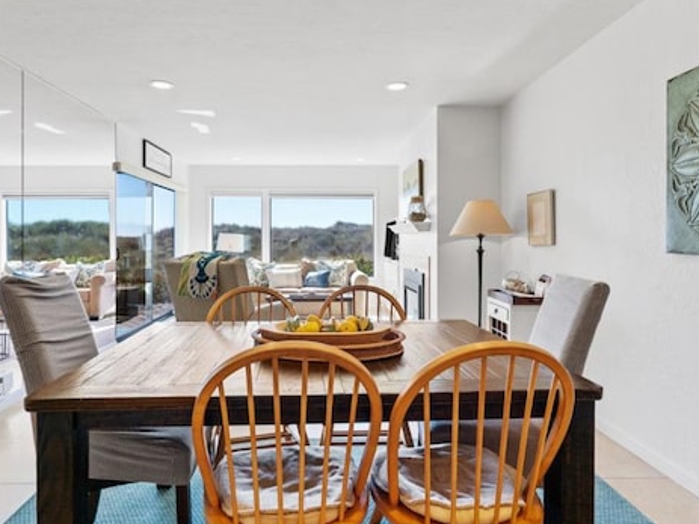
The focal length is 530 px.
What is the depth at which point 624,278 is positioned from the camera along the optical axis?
9.41 feet

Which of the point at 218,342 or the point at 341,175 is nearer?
the point at 218,342

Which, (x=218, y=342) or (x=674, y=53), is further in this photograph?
(x=674, y=53)

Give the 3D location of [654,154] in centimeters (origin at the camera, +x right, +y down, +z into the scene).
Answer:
(150, -53, 261)

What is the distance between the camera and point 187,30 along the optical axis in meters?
3.00

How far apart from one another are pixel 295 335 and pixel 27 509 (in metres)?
1.46

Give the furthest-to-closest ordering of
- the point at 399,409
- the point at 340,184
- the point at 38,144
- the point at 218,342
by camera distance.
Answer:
the point at 340,184
the point at 38,144
the point at 218,342
the point at 399,409

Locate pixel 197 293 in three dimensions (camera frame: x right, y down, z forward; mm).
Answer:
(-1186, 245, 4100)

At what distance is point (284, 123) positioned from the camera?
207 inches

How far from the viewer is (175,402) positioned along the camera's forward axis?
4.31ft

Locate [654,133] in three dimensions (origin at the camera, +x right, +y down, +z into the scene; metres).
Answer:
(1.51, -0.64, 2.62)

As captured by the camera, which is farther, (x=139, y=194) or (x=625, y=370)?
(x=139, y=194)

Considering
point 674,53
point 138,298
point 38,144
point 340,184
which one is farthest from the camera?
point 340,184

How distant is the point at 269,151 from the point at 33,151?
9.20ft

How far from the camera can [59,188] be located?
5161 millimetres

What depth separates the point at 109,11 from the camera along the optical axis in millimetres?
2731

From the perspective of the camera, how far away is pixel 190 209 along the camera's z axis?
26.5 feet

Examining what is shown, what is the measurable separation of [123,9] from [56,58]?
1049mm

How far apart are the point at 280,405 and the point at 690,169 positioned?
6.87 ft

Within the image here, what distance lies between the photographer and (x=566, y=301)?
1.84 meters

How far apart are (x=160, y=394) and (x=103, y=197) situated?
4883mm

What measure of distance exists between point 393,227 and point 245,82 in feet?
10.2

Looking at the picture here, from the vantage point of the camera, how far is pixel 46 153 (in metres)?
4.79
